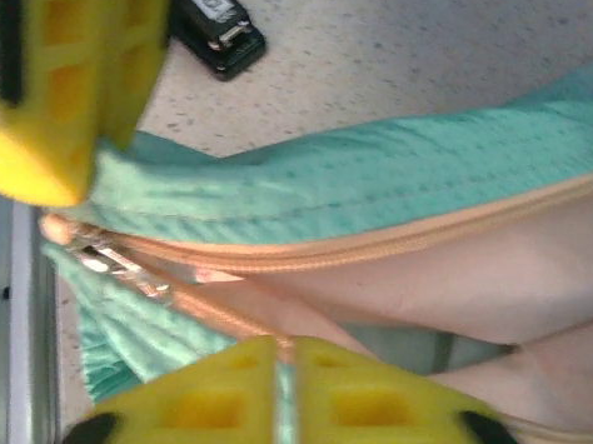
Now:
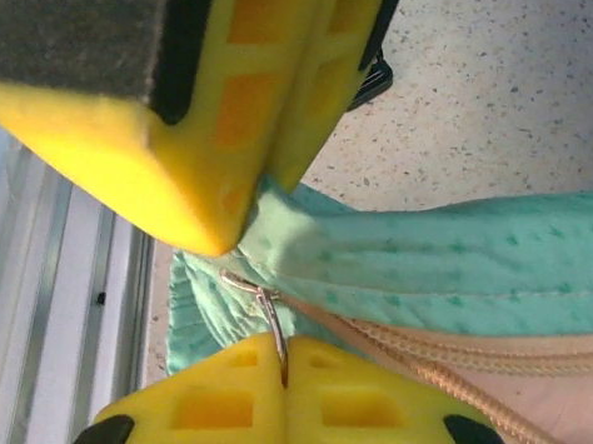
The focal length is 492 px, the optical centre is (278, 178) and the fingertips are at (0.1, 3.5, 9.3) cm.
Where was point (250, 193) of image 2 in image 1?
[91, 153]
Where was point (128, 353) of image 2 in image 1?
[41, 340]
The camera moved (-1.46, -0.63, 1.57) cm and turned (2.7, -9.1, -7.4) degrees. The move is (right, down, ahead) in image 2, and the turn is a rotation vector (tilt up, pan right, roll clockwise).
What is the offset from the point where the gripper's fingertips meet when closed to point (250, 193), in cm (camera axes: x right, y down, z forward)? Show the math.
Match in image 1: (91, 153)
Lens distortion: small
With the camera's turn undone = (91, 153) rotated by (-2.7, 9.1, 7.4) degrees = (179, 159)
Shift in x = 179 - 250 = -71 px
Pixels from centre = 179 - 278 = -99 px
Depth = (focal length * move right - pixels from centre * move ahead) / shift = (492 * (-1.46) - (-99) * 1.57) / (-71) = (-718.32 - (-155.43)) / (-71) = -562.89 / (-71) = 7.9 cm
Right of the camera = (x - centre x) * depth / focal length = (250 - 278) * 7.9 / 492 = -0.4 cm
Down from the camera = (y - centre y) * depth / focal length = (193 - 178) * 7.9 / 492 = 0.2 cm
Offset = (right, down, depth) - fingertips = (-0.4, 0.2, 7.9) - (0.1, 3.5, 9.3) = (-0.5, -3.3, -1.4) cm
Would the fingertips close on that exact spot? no
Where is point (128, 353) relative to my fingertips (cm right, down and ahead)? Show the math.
Match in image 1: (41, 340)
Lens distortion: small
With the camera's turn undone = (41, 340) rotated by (-2.7, 9.1, 7.4) degrees = (109, 329)
Shift in y = 329 - 353 = -24 px
Pixels from centre = 329 - 178 = 151 px
Depth = (focal length * move down - pixels from centre * move ahead) / shift = (492 * (-0.63) - 151 * 1.57) / (-24) = (-309.96 - 237.07) / (-24) = -547.03 / (-24) = 22.8 cm
Right of the camera = (x - centre x) * depth / focal length = (128 - 278) * 22.8 / 492 = -7.0 cm
Down from the camera = (y - centre y) * depth / focal length = (353 - 178) * 22.8 / 492 = 8.1 cm
Offset = (right, down, depth) - fingertips = (-7.0, 8.1, 22.8) - (0.1, 3.5, 9.3) = (-7.1, 4.6, 13.5) cm
Would the fingertips close on that exact spot? no
